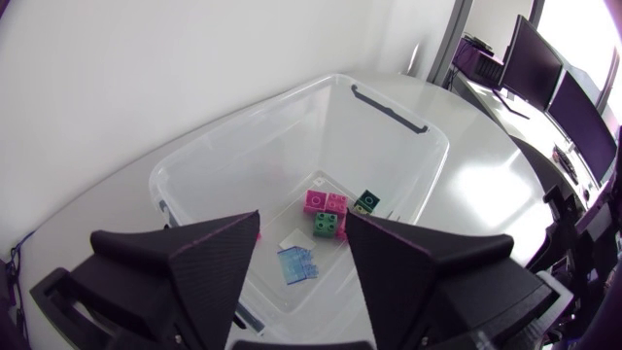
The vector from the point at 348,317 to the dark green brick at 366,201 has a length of 18.3 cm.
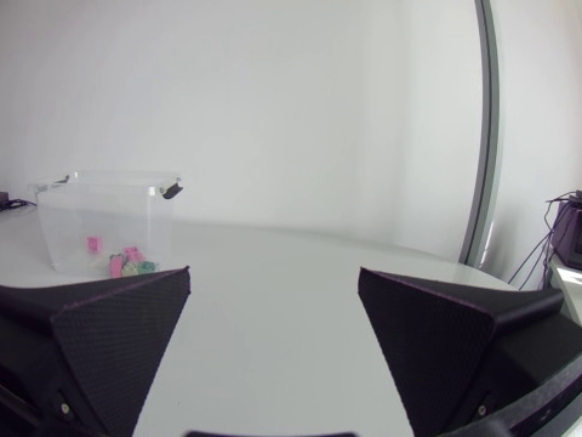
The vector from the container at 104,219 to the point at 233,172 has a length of 44.6 cm.
